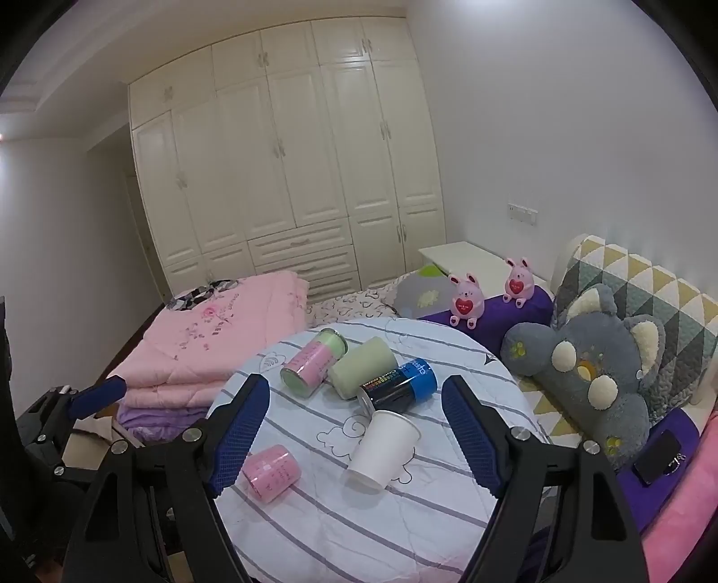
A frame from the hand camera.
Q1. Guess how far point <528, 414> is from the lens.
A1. 346 millimeters.

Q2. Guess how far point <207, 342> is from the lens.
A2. 1021 millimeters.

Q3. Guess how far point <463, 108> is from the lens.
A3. 1306 millimeters.

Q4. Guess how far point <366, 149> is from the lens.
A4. 1799 millimeters.

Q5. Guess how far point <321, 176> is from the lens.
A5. 1839 millimeters.

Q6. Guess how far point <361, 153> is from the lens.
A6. 1810 millimeters.

